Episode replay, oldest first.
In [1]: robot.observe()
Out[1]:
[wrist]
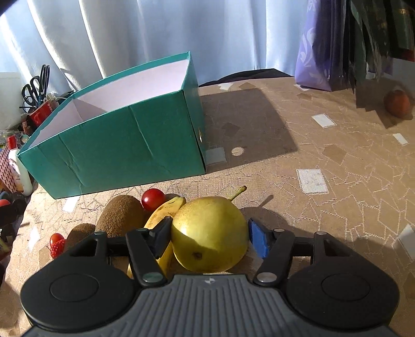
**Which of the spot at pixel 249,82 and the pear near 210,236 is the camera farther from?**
the spot at pixel 249,82

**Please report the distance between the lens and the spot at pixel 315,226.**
16.8 centimeters

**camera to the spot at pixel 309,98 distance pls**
33.1 centimeters

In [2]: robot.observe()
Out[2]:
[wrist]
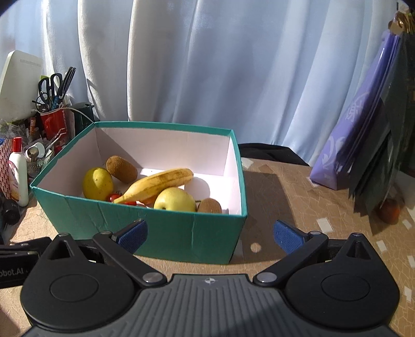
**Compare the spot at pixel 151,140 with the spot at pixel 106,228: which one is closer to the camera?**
the spot at pixel 106,228

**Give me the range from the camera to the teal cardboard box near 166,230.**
20.4 centimeters

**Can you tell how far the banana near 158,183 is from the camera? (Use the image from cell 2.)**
28.4 centimeters

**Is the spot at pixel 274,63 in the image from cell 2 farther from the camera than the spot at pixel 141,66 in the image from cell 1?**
yes

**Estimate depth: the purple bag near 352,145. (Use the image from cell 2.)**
36.7 centimeters

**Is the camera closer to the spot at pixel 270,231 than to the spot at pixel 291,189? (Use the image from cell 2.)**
yes

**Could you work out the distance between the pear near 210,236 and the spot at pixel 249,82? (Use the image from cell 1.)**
40.5 centimeters

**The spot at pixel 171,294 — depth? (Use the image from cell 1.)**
4.9 centimeters

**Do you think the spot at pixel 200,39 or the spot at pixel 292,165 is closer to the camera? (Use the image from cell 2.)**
the spot at pixel 200,39

